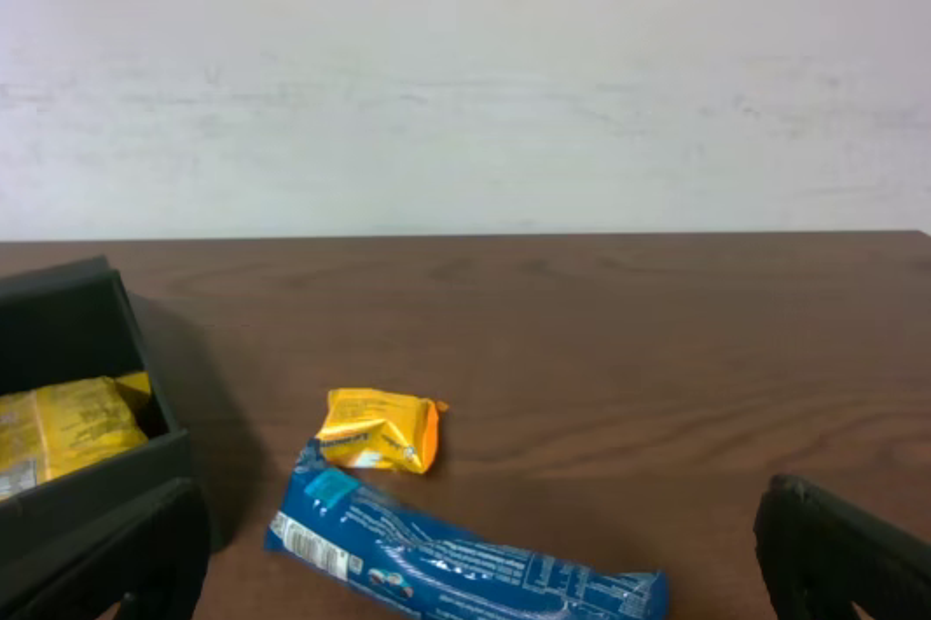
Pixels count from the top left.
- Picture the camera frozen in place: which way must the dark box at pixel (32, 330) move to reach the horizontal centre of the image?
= right
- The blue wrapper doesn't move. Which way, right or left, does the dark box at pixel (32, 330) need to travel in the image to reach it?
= right
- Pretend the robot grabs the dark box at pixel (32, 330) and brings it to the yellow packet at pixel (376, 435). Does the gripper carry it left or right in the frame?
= right
